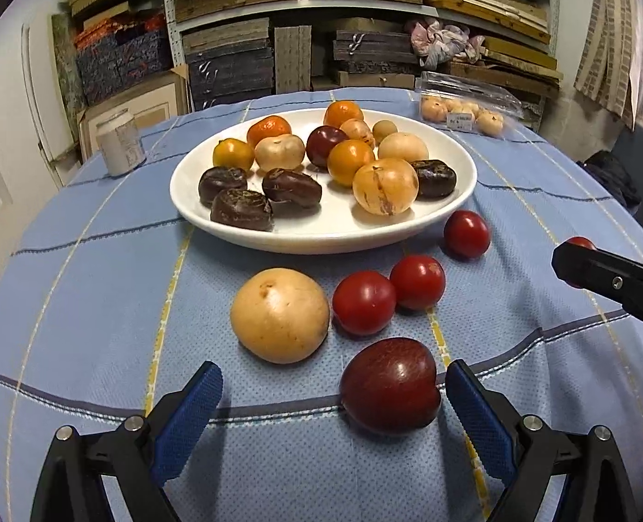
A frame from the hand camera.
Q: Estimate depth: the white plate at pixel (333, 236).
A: roughly 14.0 centimeters
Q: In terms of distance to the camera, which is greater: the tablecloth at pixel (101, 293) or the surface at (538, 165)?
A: the surface at (538, 165)
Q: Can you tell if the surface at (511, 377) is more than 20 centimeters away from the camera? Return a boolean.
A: false
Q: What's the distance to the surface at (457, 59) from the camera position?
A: roughly 94.1 centimeters
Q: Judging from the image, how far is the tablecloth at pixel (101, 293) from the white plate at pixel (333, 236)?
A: roughly 18.4 centimeters
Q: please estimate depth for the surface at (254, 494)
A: roughly 8.9 centimeters
